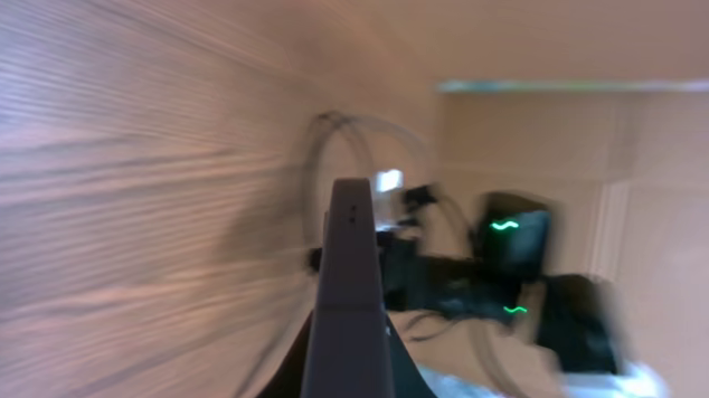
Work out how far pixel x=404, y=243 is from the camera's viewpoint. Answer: 0.324 meters.
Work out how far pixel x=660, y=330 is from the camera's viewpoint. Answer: 0.801 meters.
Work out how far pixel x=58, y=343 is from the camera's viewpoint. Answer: 0.253 meters.
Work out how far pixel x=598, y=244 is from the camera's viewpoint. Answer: 0.854 meters.
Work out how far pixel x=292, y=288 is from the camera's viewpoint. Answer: 0.494 meters.
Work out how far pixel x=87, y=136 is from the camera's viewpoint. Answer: 0.254 meters.
